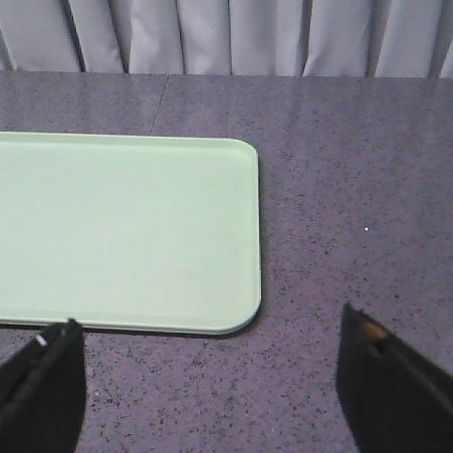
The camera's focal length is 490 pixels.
Q1. how much further forward from fingertips to the tray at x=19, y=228
Answer in cm.
A1. It's 32.4cm.

Q2. How far sideways must you move the gripper to be aligned with the tray? Answer in cm.
A2. From here, 16.9cm to the left.

